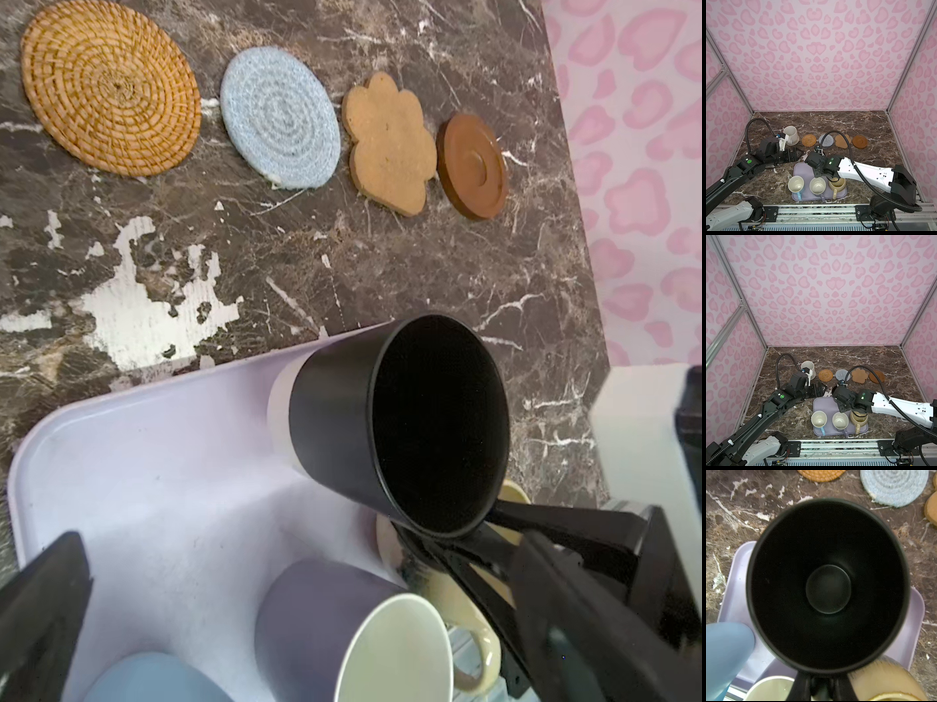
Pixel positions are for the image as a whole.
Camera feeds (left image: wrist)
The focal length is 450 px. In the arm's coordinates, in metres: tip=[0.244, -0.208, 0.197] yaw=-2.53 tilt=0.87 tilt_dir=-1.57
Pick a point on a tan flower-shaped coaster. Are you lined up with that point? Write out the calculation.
Tan flower-shaped coaster: at (390, 142)
Going straight down, the gripper lands at: (99, 466)
Error right in the image ≈ 0.227 m
Error up in the image ≈ 0.249 m
Image right, in the arm's axes = (cos(yaw), sin(yaw)) = (cos(-2.53), sin(-2.53)) = (-0.819, -0.574)
Image up, in the arm's axes = (-sin(yaw), cos(yaw)) = (0.574, -0.819)
Move = error right × image right + error up × image up = 0.227 × (-0.819, -0.574) + 0.249 × (0.574, -0.819) = (-0.043, -0.334) m
Goal = tip + move = (0.244, -0.208) + (-0.043, -0.334) = (0.201, -0.542) m
Distance to move = √((-0.043)² + (-0.334)²) = 0.337 m
Lined up (within 0.02 m)? 0.337 ≥ 0.02, so no
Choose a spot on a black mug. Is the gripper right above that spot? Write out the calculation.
Black mug: at (338, 415)
Going straight down, the gripper lands at: (99, 466)
Error right in the image ≈ 0.069 m
Error up in the image ≈ 0.026 m
Image right, in the arm's axes = (cos(yaw), sin(yaw)) = (cos(-2.53), sin(-2.53)) = (-0.819, -0.574)
Image up, in the arm's axes = (-sin(yaw), cos(yaw)) = (0.574, -0.819)
Move = error right × image right + error up × image up = 0.069 × (-0.819, -0.574) + 0.026 × (0.574, -0.819) = (-0.042, -0.061) m
Goal = tip + move = (0.244, -0.208) + (-0.042, -0.061) = (0.202, -0.269) m
Distance to move = √((-0.042)² + (-0.061)²) = 0.074 m
Lined up (within 0.02 m)? 0.074 ≥ 0.02, so no
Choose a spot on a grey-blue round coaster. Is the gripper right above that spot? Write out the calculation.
Grey-blue round coaster: at (280, 118)
Going straight down, the gripper lands at: (99, 466)
Error right in the image ≈ 0.109 m
Error up in the image ≈ 0.230 m
Image right, in the arm's axes = (cos(yaw), sin(yaw)) = (cos(-2.53), sin(-2.53)) = (-0.819, -0.574)
Image up, in the arm's axes = (-sin(yaw), cos(yaw)) = (0.574, -0.819)
Move = error right × image right + error up × image up = 0.109 × (-0.819, -0.574) + 0.230 × (0.574, -0.819) = (0.043, -0.251) m
Goal = tip + move = (0.244, -0.208) + (0.043, -0.251) = (0.287, -0.459) m
Distance to move = √(0.043² + (-0.251)²) = 0.255 m
Lined up (within 0.02 m)? 0.255 ≥ 0.02, so no
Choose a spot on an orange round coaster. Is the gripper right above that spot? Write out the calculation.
Orange round coaster: at (111, 86)
Going straight down, the gripper lands at: (99, 466)
Error right in the image ≈ -0.011 m, after correcting for the viewing angle (in raw pixels, the point is right of the landing spot)
Error up in the image ≈ 0.211 m
Image right, in the arm's axes = (cos(yaw), sin(yaw)) = (cos(-2.53), sin(-2.53)) = (-0.819, -0.574)
Image up, in the arm's axes = (-sin(yaw), cos(yaw)) = (0.574, -0.819)
Move = error right × image right + error up × image up = -0.011 × (-0.819, -0.574) + 0.211 × (0.574, -0.819) = (0.130, -0.166) m
Goal = tip + move = (0.244, -0.208) + (0.130, -0.166) = (0.374, -0.374) m
Distance to move = √(0.130² + (-0.166)²) = 0.211 m
Lined up (within 0.02 m)? 0.211 ≥ 0.02, so no
